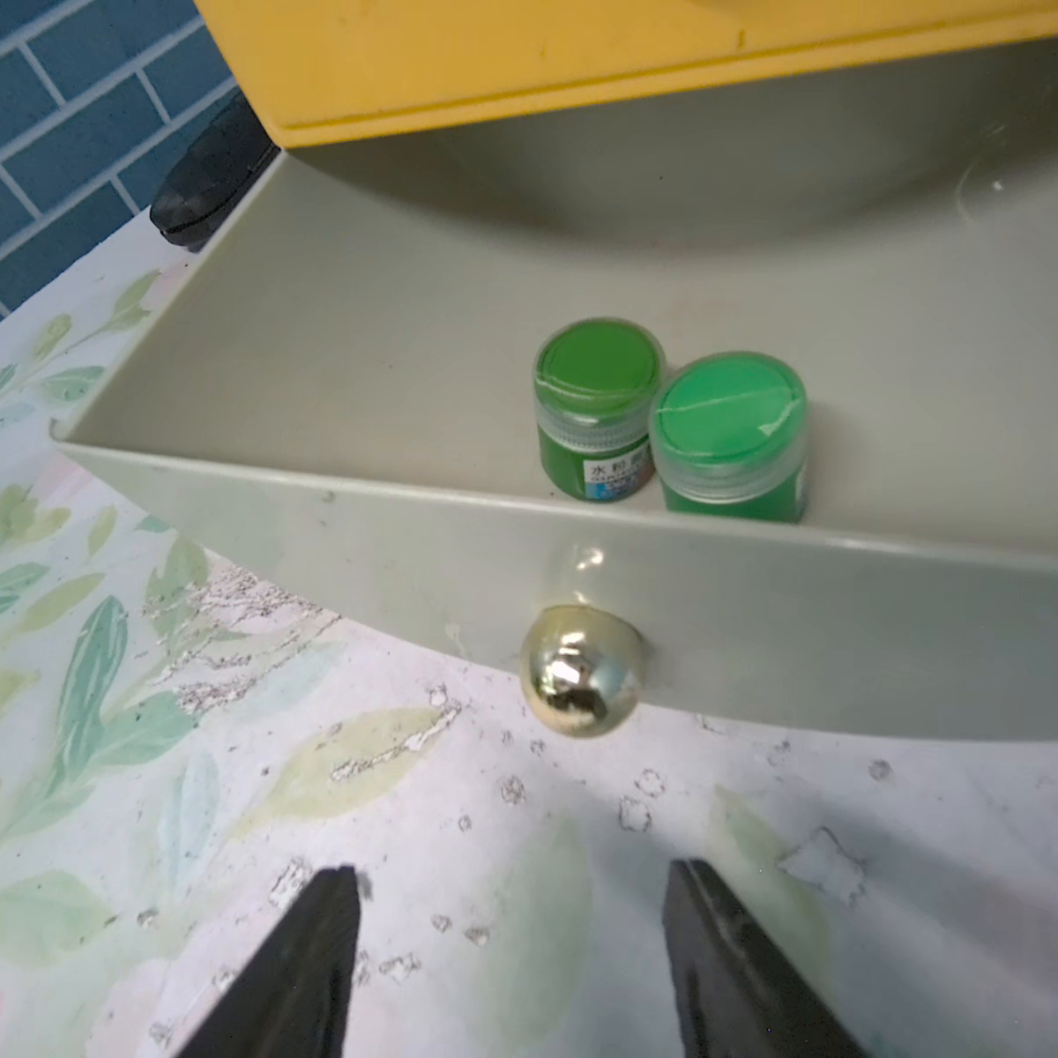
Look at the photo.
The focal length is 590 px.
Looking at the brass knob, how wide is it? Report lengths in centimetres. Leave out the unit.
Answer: 2.2
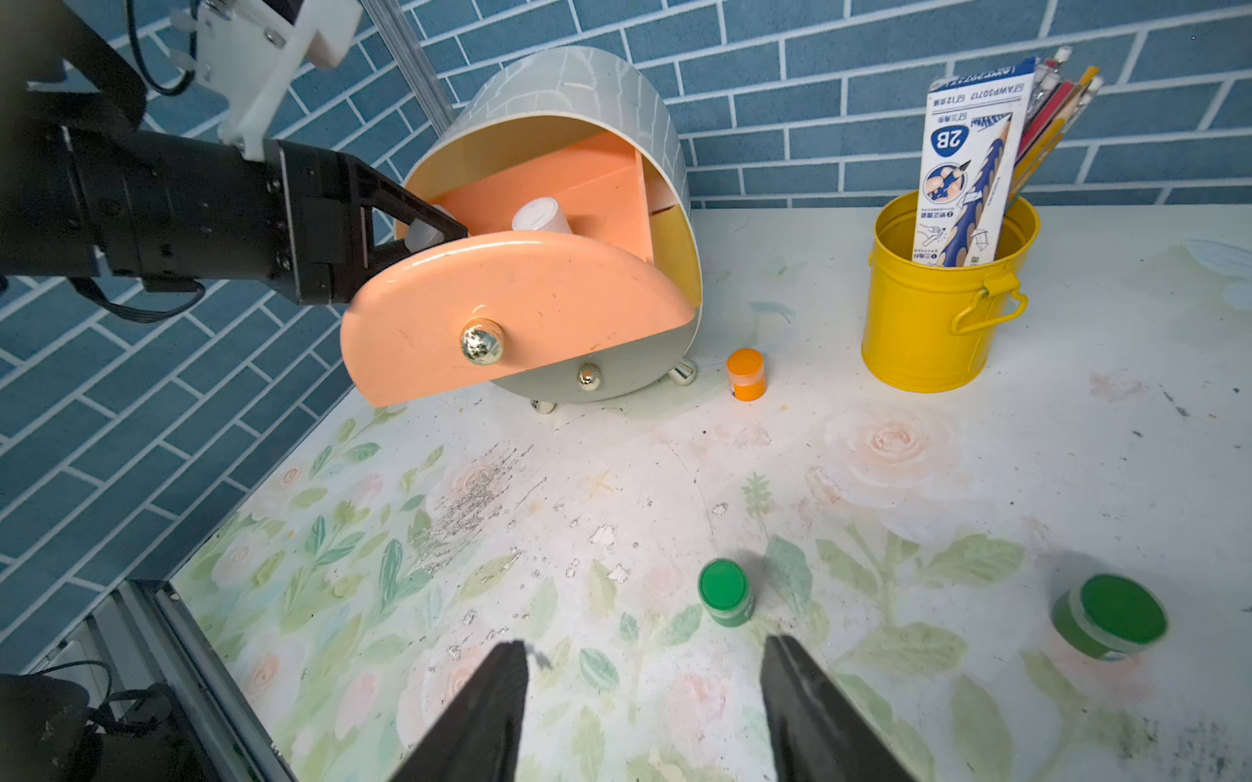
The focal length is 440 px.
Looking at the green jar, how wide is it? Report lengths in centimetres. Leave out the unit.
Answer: 3.3
